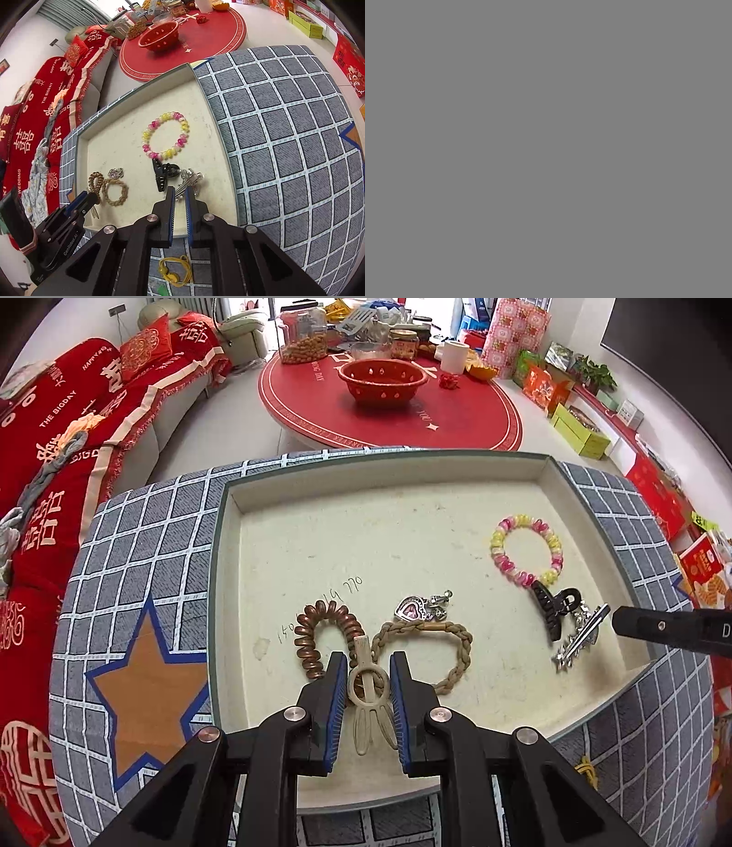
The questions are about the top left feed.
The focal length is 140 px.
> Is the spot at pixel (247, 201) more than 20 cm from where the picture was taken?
Nope
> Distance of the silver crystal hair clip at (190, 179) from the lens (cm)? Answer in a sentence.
The distance from the camera to the silver crystal hair clip at (190, 179) is 16.0 cm.
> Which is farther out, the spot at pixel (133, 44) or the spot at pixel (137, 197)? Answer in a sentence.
Between the spot at pixel (133, 44) and the spot at pixel (137, 197), the more distant from the lens is the spot at pixel (133, 44).
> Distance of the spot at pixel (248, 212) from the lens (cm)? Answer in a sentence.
The range from the camera to the spot at pixel (248, 212) is 13.1 cm.
